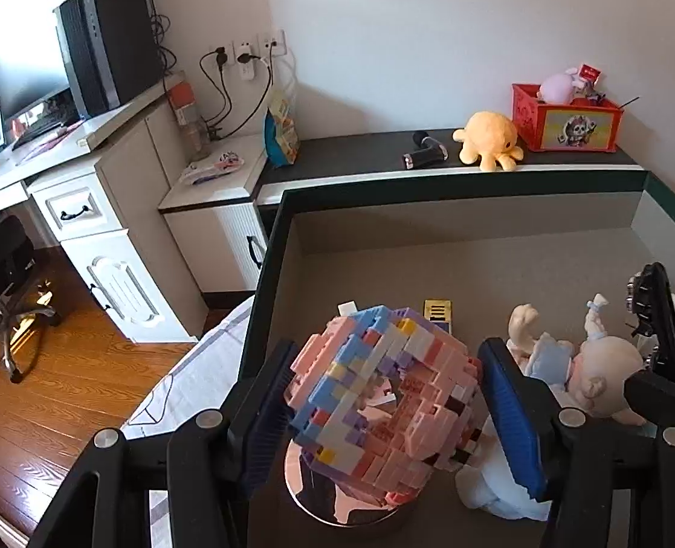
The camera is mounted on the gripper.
What is the distance between the point at (336,314) and the point at (589,324), measured point to point? In mm, please.
=> 141 mm.
What is the distance between the point at (454,28) and the point at (374,485), measured point to point? In mm, please.
=> 1204 mm.
What is the distance between the point at (457,19) and the point at (252,477), measured point to point? In mm, please.
=> 1214 mm.
From where this photo was taken, how far away is the point at (226,430)? In mm, please.
=> 78 mm.
Find the distance between the point at (457,19) and the camera. In mm, please.
=> 893 mm.
Is the point at (589,324) located more distant from the camera compared to the point at (374,485)?
=> Yes.
In this photo, does the point at (336,314) lie less than 300 mm from the point the shot was taken from?
=> Yes.
